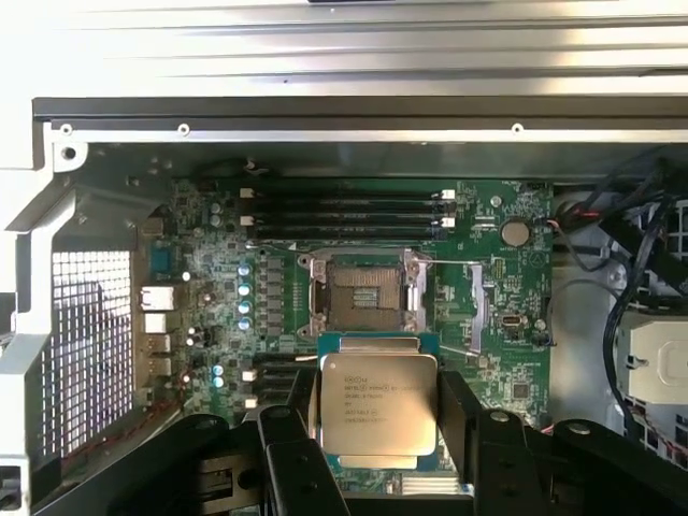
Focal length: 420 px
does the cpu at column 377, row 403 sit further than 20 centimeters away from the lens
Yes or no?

No

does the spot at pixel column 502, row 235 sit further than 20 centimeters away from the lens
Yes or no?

Yes

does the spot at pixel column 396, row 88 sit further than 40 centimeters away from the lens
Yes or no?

No

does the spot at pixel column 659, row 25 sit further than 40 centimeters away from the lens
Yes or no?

No

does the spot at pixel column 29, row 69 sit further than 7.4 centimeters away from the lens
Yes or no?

Yes

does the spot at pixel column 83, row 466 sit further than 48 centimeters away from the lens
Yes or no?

No

